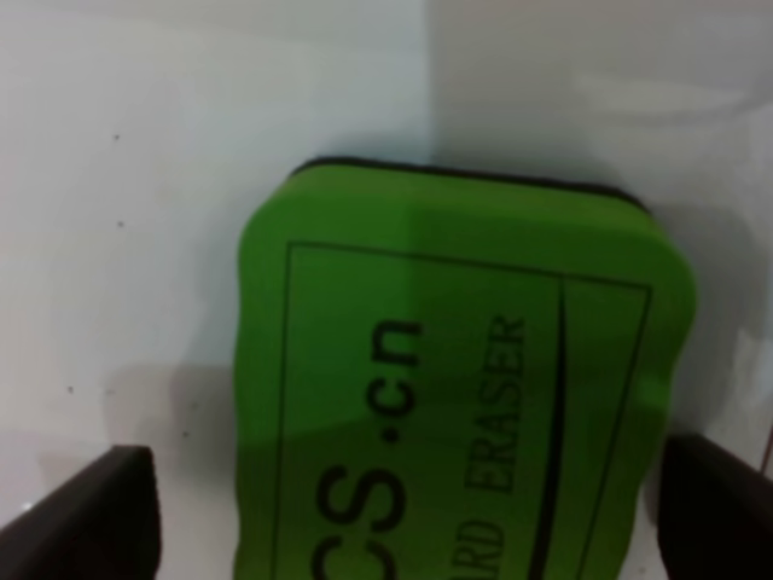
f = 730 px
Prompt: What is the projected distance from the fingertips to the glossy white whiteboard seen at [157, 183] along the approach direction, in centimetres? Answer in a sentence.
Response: The forward distance from the fingertips along the tool axis to the glossy white whiteboard seen at [157, 183] is 2.1 centimetres.

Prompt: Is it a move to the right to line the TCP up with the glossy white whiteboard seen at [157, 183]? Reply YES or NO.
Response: NO

